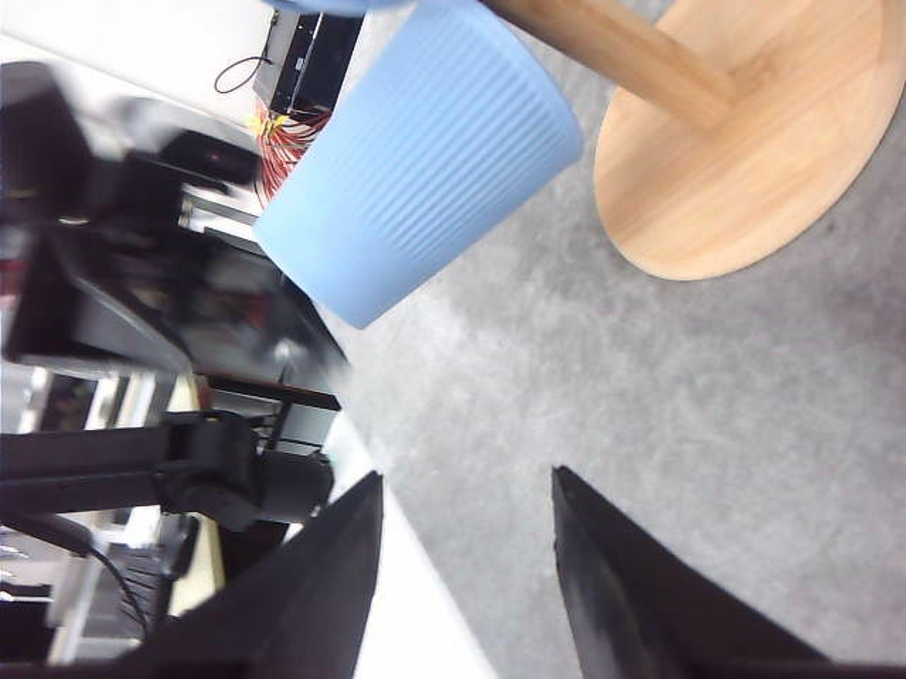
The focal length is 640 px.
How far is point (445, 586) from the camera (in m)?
0.388
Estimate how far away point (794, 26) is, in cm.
25.1
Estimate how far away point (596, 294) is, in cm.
33.4
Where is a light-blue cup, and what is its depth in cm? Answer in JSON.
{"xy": [457, 126], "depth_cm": 18.4}
